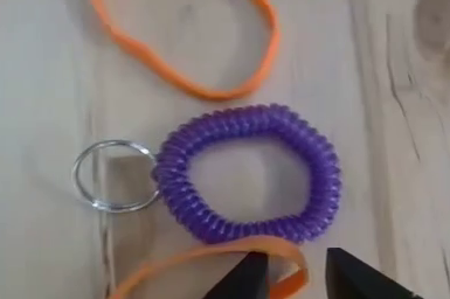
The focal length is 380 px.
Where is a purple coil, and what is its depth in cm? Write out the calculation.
Position in the image: (272, 120)
Edge pixels: (153, 174), (340, 174)
Apparent size = 340 - 153 = 187 px
Actual size: about 5.7 cm
Distance = focal length * actual size / apparent size = 380 * 5.7 / 187 = 11.6 cm
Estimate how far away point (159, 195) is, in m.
0.116
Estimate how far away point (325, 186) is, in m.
0.116
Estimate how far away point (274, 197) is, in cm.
11.8
